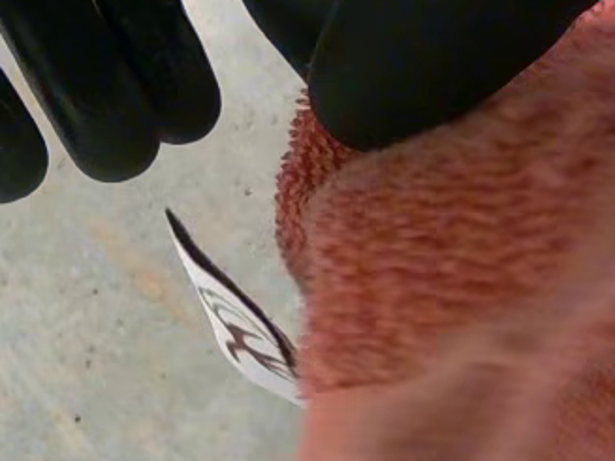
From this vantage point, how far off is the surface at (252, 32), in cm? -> Roughly 56.7 centimeters from the viewpoint.
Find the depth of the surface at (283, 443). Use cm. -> Somewhere near 50.1 centimeters.
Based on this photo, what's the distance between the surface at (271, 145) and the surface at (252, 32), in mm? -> That's roughly 95 millimeters.
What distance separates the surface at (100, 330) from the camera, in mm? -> 528 millimeters, roughly.
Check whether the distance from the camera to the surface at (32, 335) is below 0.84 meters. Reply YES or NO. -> YES
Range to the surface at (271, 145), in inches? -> Roughly 21.4 inches.
